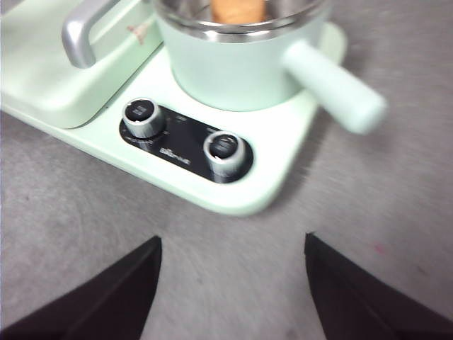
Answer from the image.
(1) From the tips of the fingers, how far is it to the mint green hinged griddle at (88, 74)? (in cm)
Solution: 24.6cm
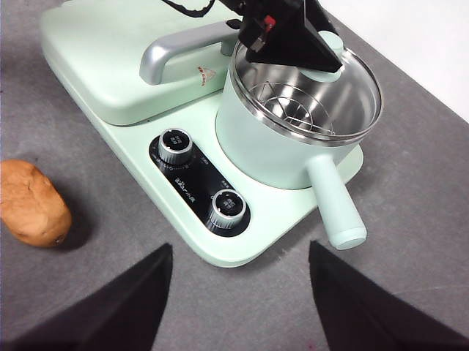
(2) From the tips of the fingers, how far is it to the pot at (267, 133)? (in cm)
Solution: 18.8cm
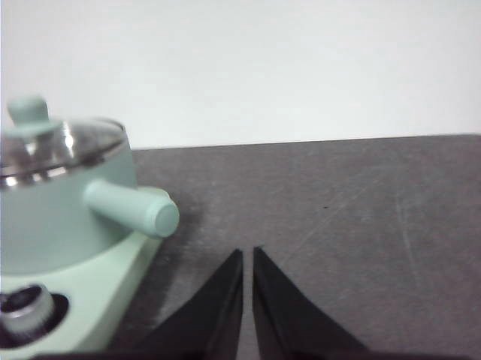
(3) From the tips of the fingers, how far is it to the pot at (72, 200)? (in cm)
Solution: 21.1cm
